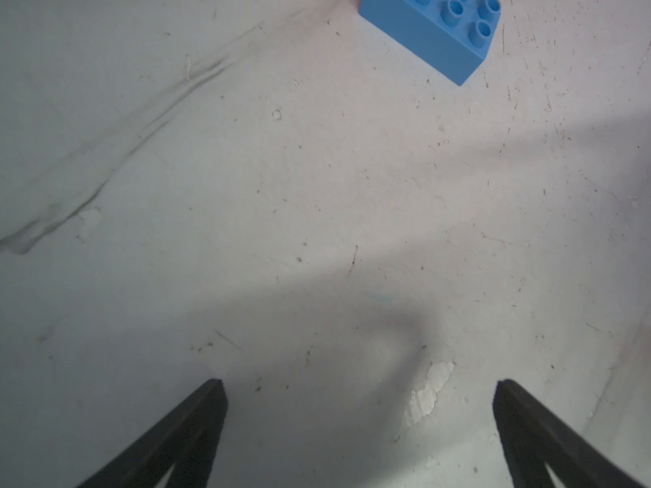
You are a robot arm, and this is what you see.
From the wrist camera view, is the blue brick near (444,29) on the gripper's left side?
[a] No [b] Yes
[a] No

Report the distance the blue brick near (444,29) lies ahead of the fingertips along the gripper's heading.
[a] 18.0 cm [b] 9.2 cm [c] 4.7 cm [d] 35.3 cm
[b] 9.2 cm

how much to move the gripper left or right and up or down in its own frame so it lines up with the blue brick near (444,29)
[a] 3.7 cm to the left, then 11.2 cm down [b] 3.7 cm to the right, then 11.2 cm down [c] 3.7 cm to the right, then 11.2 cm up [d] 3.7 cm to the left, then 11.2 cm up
[c] 3.7 cm to the right, then 11.2 cm up

